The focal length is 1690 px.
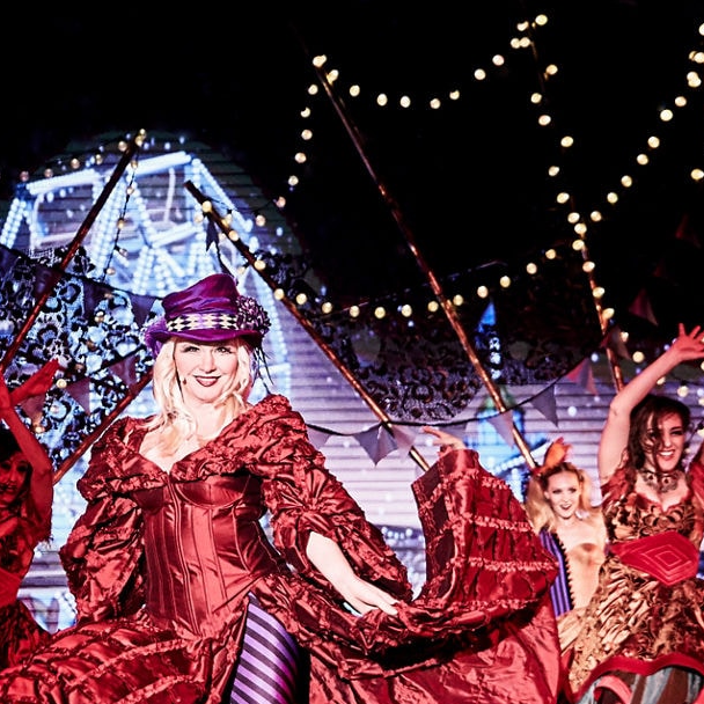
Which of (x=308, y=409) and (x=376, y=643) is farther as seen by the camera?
(x=308, y=409)

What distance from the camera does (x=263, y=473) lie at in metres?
3.42

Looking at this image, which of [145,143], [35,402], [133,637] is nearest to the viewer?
[133,637]

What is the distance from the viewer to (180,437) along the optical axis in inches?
139

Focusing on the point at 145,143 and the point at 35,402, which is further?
the point at 145,143

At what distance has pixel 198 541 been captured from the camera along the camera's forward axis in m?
3.42

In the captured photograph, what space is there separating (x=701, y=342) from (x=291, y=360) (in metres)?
4.96

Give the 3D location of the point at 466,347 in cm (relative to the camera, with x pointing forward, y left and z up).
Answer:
(816, -55, 2)

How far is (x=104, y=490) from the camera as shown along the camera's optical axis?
138 inches

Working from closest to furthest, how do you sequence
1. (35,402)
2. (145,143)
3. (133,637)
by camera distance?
1. (133,637)
2. (35,402)
3. (145,143)

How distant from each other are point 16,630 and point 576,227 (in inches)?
148

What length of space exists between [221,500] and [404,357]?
5024 millimetres

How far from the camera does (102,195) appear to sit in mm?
8346

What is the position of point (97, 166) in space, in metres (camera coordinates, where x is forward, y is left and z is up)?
(9.51, 1.44, 1.05)

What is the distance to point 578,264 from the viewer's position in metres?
8.29

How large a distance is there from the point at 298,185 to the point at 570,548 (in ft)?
10.2

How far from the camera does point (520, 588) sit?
3.50m

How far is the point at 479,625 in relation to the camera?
3.43 meters

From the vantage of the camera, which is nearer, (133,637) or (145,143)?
(133,637)

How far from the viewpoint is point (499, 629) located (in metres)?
3.63

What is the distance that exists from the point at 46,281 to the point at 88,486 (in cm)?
465

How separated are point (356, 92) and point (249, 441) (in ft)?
18.3

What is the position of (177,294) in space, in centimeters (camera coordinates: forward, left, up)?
(363, 38, 12)
